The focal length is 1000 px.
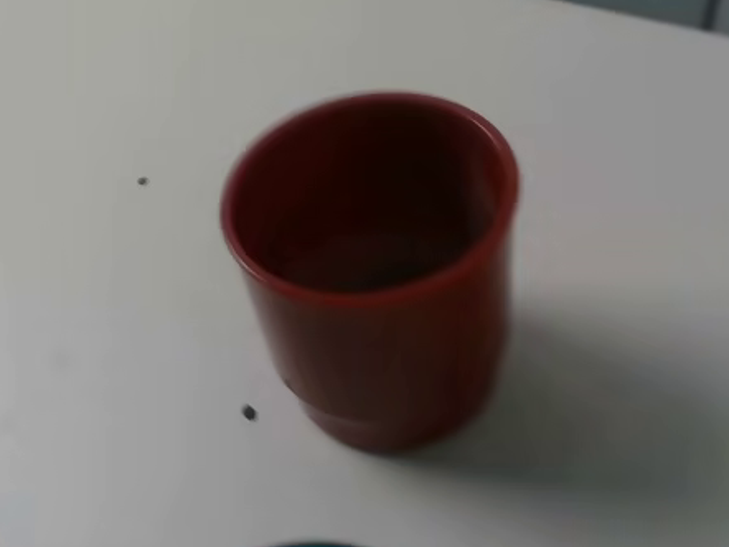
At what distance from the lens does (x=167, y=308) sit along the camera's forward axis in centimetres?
37.6

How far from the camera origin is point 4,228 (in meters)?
0.406

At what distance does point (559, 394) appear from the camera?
13.35 inches

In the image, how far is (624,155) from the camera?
39.8cm

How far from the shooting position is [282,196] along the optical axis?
30.6 cm

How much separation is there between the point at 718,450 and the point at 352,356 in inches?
5.00

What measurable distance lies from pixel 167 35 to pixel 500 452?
0.847 ft

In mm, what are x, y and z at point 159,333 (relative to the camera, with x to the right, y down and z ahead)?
(-76, 22, 370)

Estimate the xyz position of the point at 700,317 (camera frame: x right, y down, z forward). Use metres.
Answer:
(0.116, 0.015, 0.351)

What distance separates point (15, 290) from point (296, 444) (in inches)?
5.19

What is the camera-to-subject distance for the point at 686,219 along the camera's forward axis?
1.234ft

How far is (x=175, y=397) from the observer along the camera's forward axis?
1.159ft

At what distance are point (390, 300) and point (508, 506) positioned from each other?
0.097 m

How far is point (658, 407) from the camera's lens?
0.333 meters

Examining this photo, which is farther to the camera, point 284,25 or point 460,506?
point 284,25

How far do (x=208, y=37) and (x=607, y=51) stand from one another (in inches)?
7.05

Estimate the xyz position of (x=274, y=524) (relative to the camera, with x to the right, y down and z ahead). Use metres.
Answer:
(-0.029, 0.081, 0.323)

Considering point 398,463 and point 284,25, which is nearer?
point 398,463

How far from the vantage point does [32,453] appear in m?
0.347

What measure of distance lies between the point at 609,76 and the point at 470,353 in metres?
0.178
